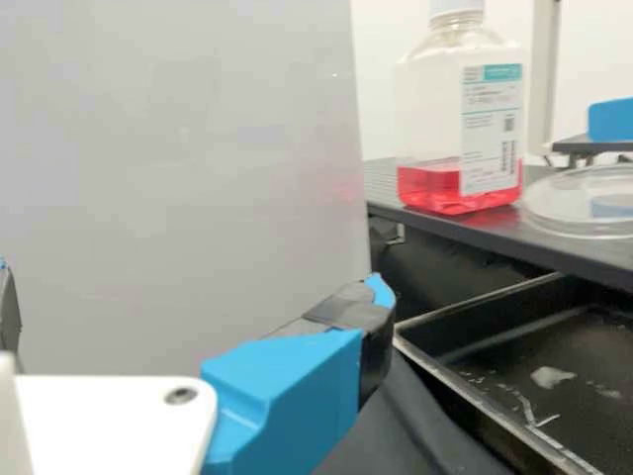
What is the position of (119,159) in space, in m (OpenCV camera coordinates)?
(-0.111, -0.045, 0.254)

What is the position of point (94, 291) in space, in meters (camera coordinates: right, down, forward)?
(-0.127, 0.030, 0.258)

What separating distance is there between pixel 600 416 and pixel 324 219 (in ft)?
0.84

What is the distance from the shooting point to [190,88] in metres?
0.27

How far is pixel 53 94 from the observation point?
235mm

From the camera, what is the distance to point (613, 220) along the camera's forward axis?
10.81 inches

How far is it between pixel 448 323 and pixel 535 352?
89 millimetres

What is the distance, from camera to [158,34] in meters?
0.26

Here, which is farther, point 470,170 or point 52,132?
point 470,170

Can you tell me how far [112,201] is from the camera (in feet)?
0.84

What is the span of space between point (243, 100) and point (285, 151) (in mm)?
44

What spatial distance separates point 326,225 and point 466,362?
0.659 feet

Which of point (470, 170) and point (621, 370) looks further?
point (621, 370)

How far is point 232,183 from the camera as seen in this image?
0.28m

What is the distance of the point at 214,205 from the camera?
11.05 inches

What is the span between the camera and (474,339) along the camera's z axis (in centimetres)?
43.7

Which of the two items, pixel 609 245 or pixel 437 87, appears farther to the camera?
pixel 437 87
